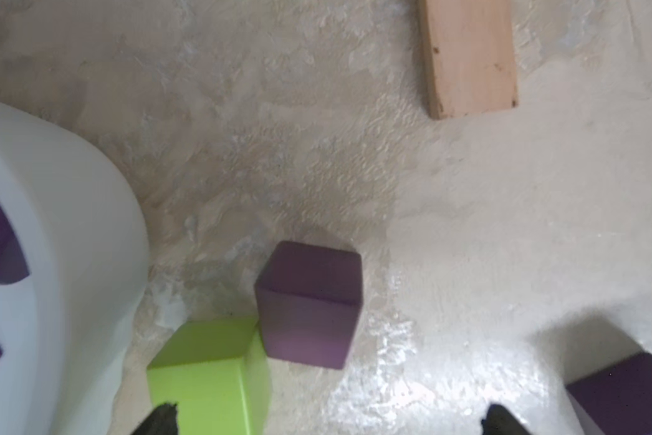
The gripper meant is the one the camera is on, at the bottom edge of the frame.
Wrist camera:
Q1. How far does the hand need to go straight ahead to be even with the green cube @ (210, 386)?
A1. Still 23mm.

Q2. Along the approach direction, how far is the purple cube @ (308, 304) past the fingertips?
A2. About 23mm along the axis.

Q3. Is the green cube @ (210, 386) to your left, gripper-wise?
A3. yes

